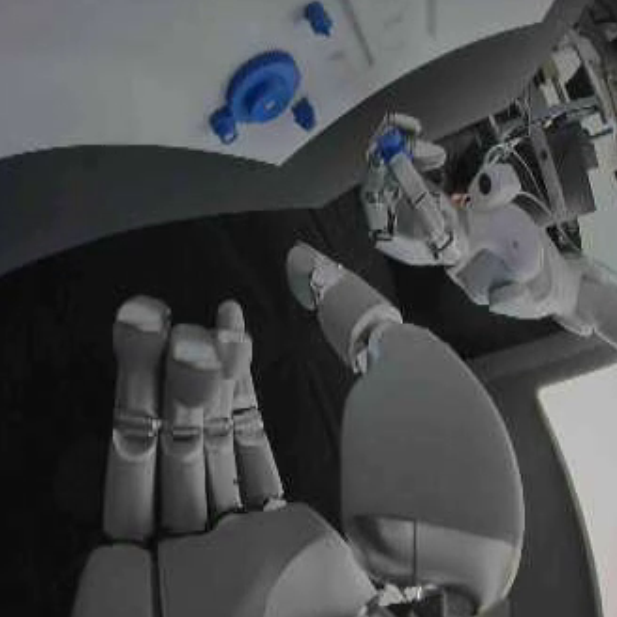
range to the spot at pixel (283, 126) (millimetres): 265
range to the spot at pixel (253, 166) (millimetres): 333
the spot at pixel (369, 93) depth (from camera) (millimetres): 271
